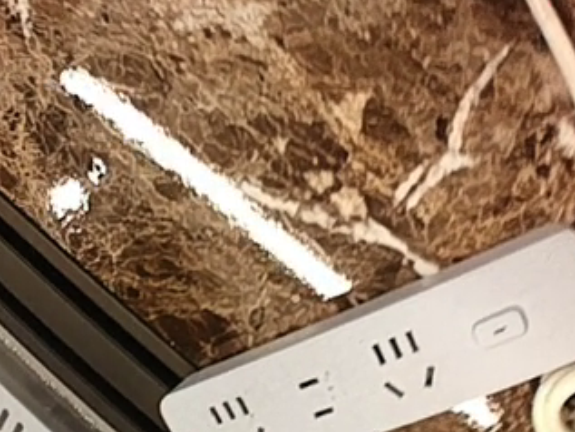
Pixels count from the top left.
From where this photo was taken, how far away is the strip near x=394, y=369? Answer: 8.3 inches
Report the point-to-point distance between the strip near x=394, y=369 and pixel x=229, y=127. Answer: 4.3 inches
Tell me the distance from the camera to pixel x=403, y=264. Answer: 9.1 inches
What's the z-distance of pixel x=414, y=68 from the camera? Answer: 8.6 inches
camera to pixel x=68, y=318 distance pls Answer: 10.8 inches
